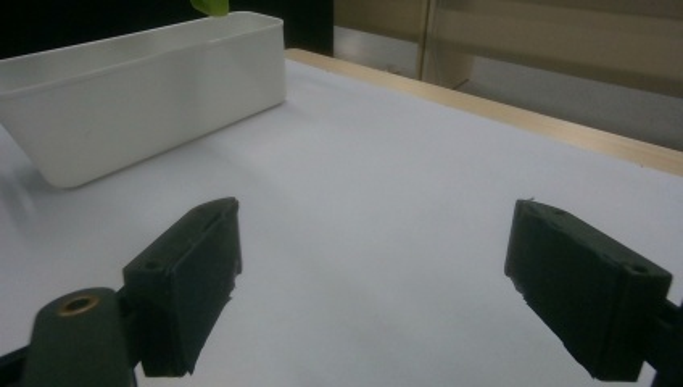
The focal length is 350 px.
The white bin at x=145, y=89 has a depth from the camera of 31.5 cm.
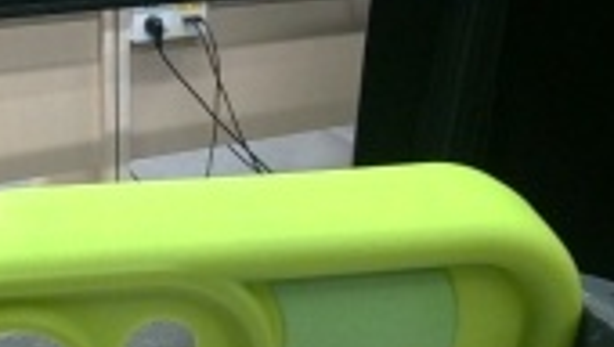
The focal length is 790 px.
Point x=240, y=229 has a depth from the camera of 7.9 cm.
